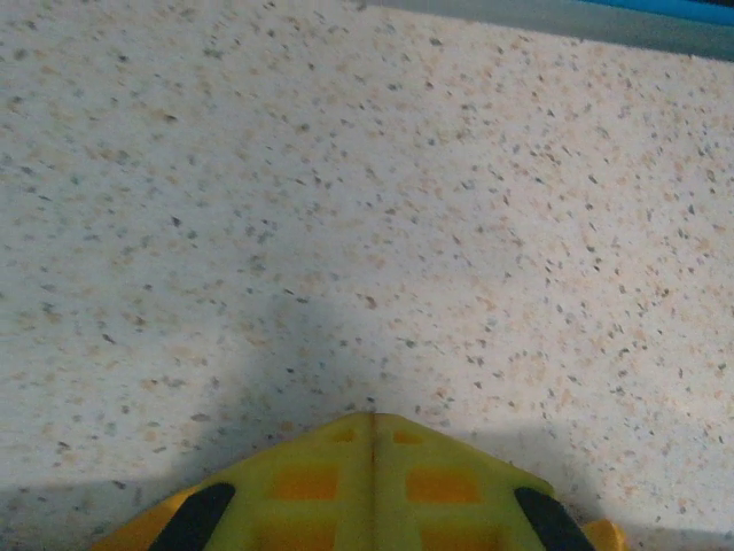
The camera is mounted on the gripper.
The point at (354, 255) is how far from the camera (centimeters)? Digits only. 14.4
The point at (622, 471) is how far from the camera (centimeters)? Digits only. 15.2
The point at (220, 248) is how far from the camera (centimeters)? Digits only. 13.7
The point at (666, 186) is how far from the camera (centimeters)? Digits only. 16.8
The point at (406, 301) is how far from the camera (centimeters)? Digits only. 14.5
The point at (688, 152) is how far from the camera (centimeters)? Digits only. 17.1
